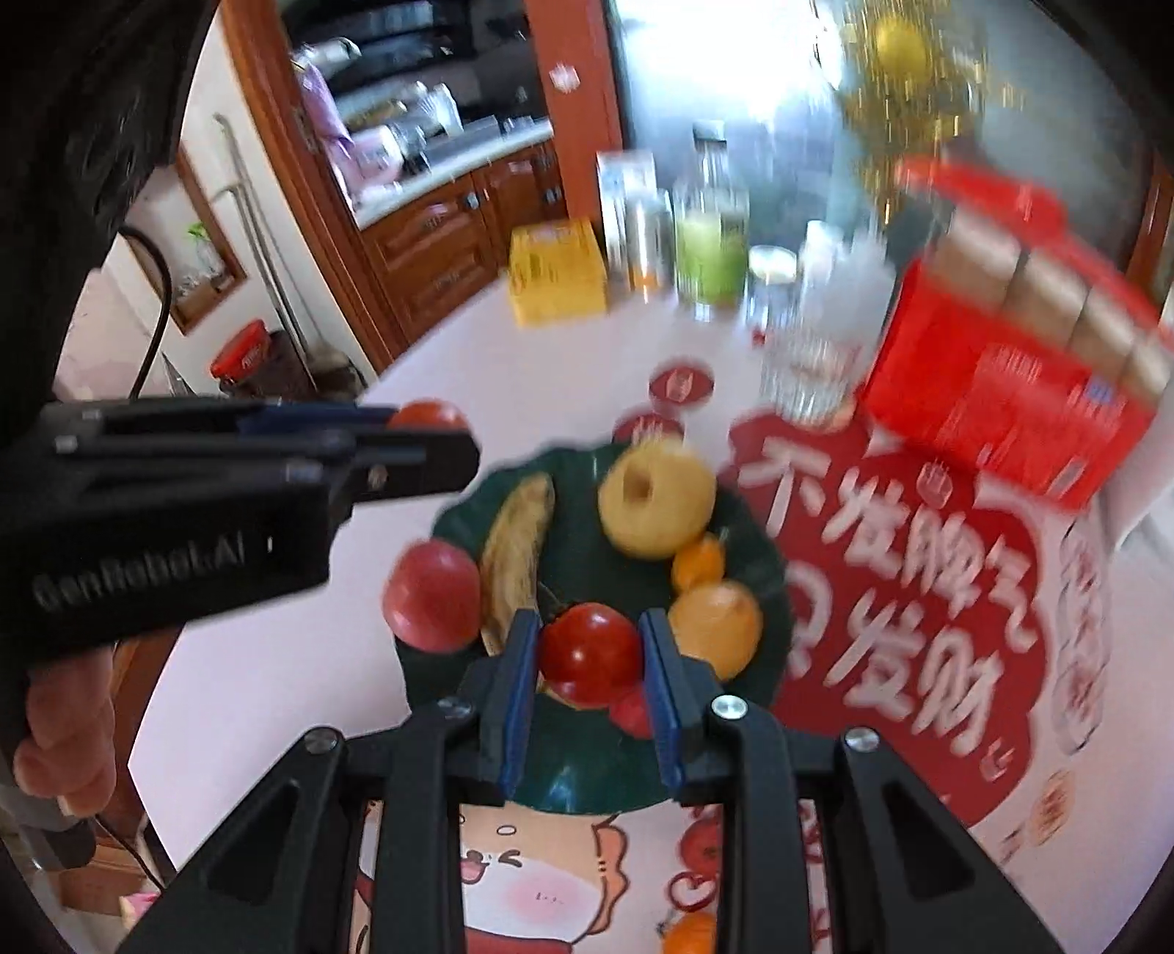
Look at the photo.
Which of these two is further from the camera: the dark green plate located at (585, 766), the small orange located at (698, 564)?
small orange

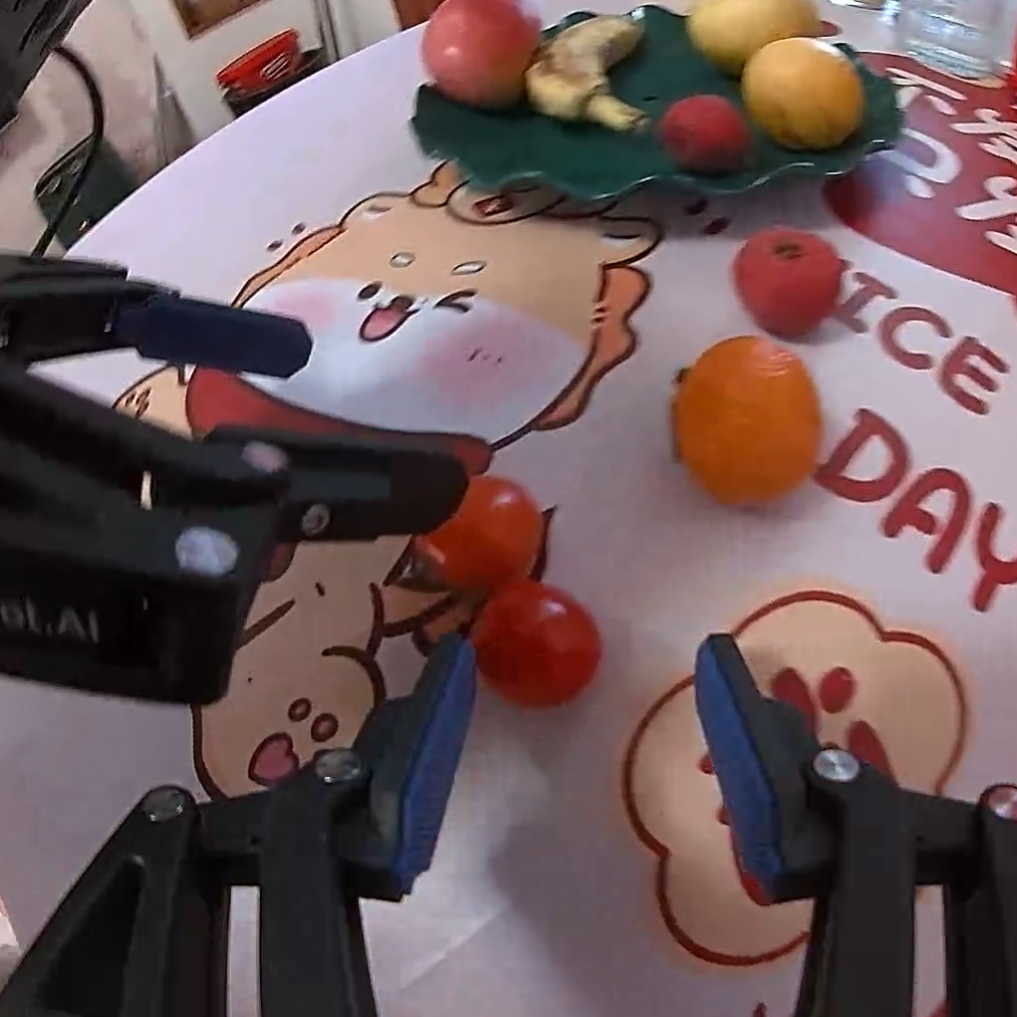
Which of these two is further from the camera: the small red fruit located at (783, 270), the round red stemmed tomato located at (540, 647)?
small red fruit

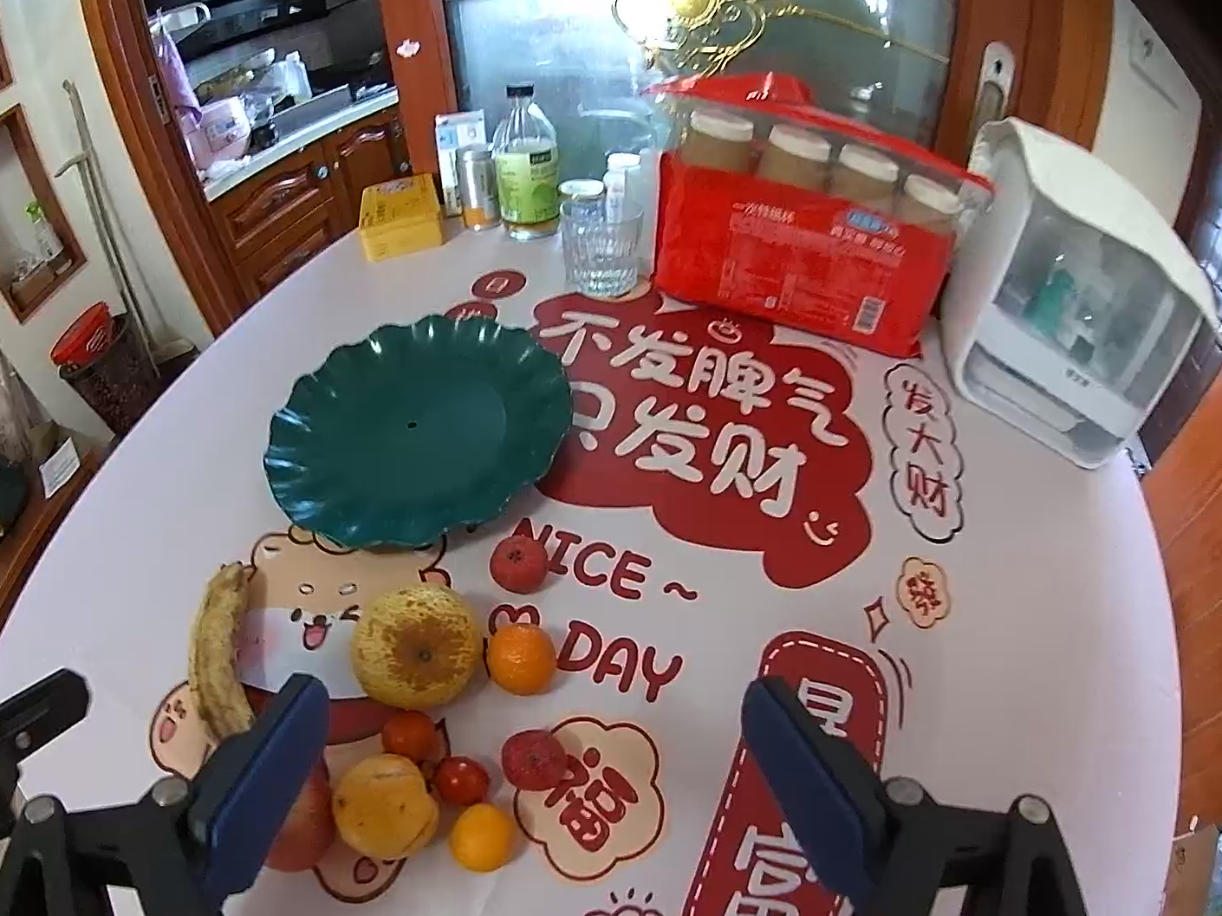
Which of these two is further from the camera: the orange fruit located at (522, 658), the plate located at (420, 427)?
plate

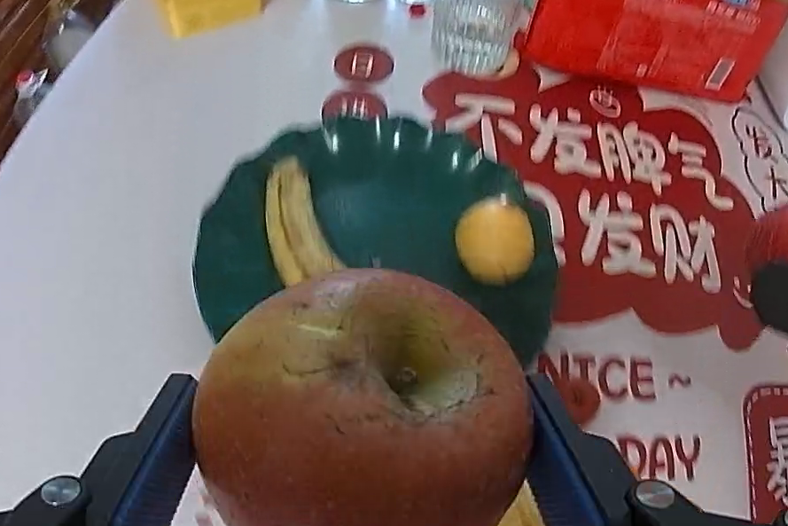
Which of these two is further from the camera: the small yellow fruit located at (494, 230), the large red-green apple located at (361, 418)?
small yellow fruit

